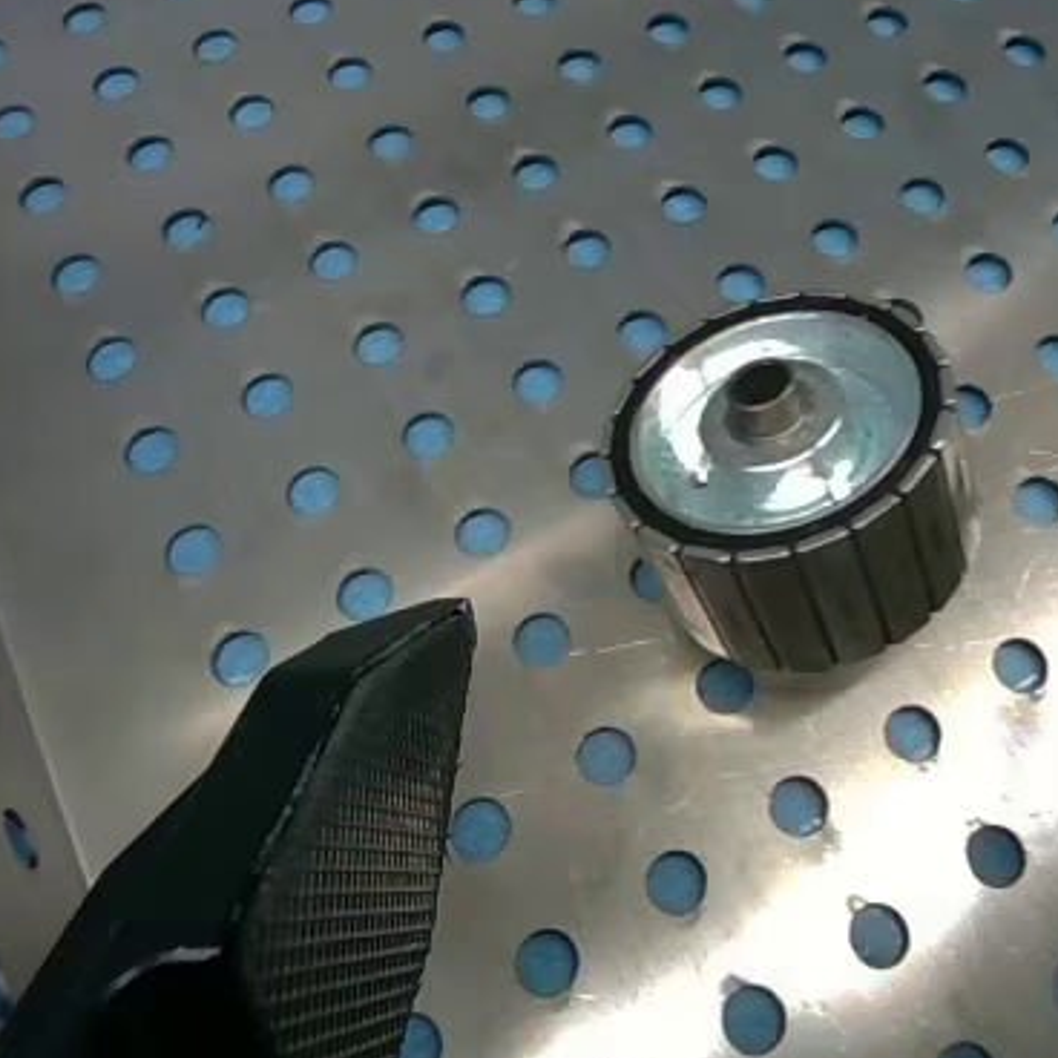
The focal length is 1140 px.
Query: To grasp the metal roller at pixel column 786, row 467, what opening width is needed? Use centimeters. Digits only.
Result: 3.4
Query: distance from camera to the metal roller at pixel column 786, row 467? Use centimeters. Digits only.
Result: 11.5
